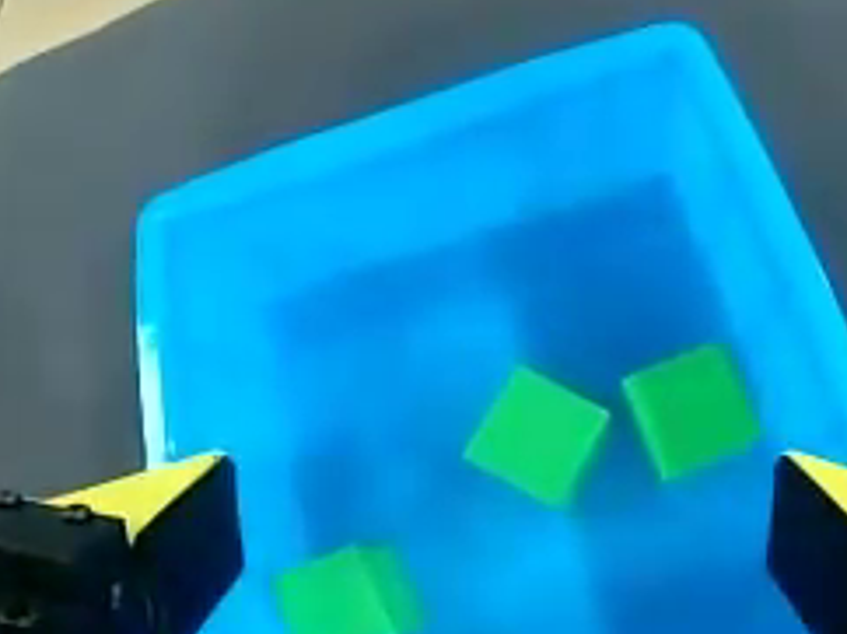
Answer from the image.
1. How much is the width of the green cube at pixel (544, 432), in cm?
3.0cm
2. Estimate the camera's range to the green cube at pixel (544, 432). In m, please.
0.190m
